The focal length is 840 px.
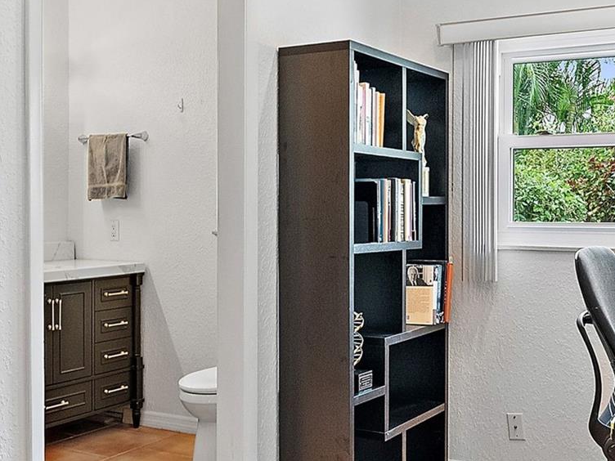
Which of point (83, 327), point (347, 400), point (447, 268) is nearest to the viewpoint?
point (347, 400)

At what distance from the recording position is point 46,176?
16.2 ft

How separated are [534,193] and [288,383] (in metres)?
1.44

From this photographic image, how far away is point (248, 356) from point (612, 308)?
1232 mm

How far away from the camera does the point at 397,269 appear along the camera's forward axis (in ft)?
11.0

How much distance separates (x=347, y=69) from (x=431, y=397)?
5.01 ft

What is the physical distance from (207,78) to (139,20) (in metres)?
0.59

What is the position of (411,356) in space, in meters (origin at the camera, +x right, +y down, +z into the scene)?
(0.46, 0.55, 3.64)

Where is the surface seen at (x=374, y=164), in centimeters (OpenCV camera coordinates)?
(27, -26, 339)

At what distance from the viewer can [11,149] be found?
7.16 feet

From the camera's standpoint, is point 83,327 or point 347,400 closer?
point 347,400

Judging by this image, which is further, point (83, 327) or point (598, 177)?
point (83, 327)

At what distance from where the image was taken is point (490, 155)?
364cm

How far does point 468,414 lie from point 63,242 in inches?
100

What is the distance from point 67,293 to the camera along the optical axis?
14.1ft

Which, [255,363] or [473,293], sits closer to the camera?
[255,363]

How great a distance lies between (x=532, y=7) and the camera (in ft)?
11.7

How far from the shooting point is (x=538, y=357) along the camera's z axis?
357cm

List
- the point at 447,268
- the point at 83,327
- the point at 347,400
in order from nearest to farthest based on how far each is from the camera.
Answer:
the point at 347,400, the point at 447,268, the point at 83,327

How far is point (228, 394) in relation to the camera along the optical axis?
2.96m

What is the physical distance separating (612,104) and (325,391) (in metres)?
1.75

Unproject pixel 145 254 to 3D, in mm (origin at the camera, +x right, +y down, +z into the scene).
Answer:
(-890, 135, 4763)

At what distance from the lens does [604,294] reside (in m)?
2.53
